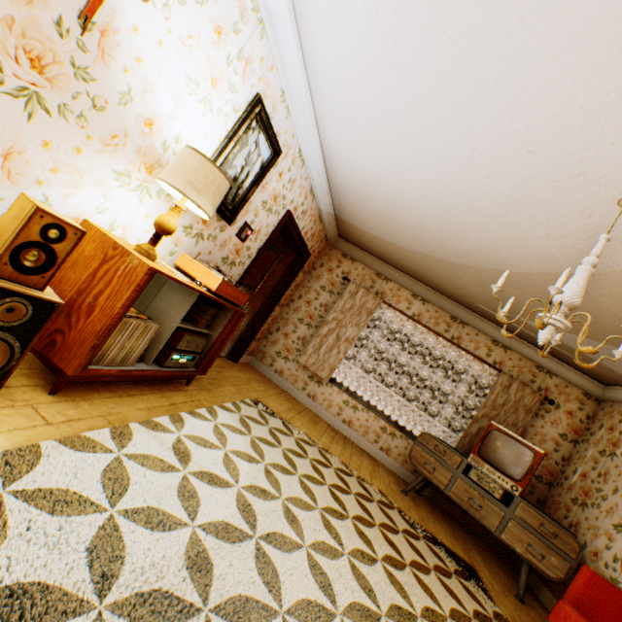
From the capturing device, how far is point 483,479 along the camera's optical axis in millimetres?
4180

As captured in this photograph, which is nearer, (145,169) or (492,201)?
(145,169)

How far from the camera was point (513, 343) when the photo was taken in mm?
5531

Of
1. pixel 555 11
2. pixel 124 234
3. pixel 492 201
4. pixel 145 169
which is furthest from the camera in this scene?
pixel 492 201

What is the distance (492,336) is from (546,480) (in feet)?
8.03

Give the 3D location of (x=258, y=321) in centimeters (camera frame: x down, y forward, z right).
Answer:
(18, 562, -96)

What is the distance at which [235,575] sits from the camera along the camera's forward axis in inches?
57.4

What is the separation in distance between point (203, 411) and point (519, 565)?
534 centimetres

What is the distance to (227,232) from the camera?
3459 mm

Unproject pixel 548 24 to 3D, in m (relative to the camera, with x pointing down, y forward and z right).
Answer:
(-1.49, 1.62, 1.24)

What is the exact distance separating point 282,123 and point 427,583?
441cm

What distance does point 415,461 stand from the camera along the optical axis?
15.5 feet

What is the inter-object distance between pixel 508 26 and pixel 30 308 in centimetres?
298

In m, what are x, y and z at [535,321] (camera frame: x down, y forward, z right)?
(0.06, 1.92, 1.39)

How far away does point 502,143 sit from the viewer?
7.79 feet

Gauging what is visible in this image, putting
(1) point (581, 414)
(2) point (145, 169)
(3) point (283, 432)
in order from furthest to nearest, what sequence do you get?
1. (1) point (581, 414)
2. (3) point (283, 432)
3. (2) point (145, 169)

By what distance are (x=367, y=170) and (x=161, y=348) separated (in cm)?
302

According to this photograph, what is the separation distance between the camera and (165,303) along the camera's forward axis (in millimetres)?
2650

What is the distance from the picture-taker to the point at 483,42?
6.12 ft

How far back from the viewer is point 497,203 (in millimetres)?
2965

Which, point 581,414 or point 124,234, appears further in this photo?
point 581,414

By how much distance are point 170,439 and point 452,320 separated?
17.1 feet

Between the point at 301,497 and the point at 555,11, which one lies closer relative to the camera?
the point at 555,11
